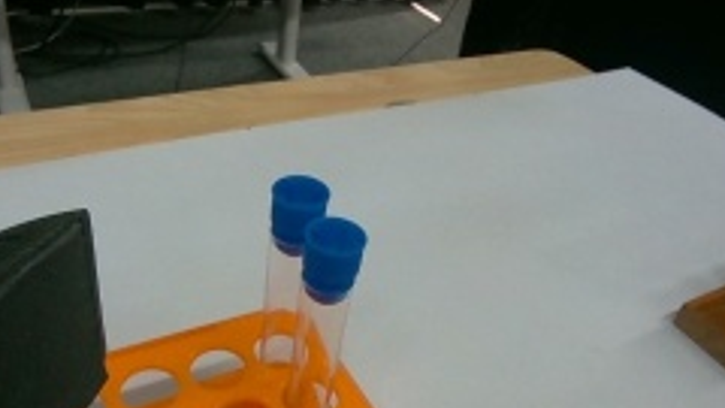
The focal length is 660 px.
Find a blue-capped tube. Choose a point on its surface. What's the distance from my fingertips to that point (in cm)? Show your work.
Where the fingertips would meet: at (415, 256), depth ≈ 11.4 cm
Blue-capped tube: at (333, 234), depth ≈ 17.3 cm
Ahead = object depth − fingertip depth = 17.3 − 11.4 = 5.9 cm
Right of the fingertips ≈ -1.6 cm
Down from the fingertips ≈ -0.2 cm
Straight-line distance = √(ahead² + right² + down²) = √(5.9² + (-1.6)² + (-0.2)²) = 6.1 cm
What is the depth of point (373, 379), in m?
0.283
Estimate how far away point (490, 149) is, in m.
0.464
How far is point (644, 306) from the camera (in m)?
0.351
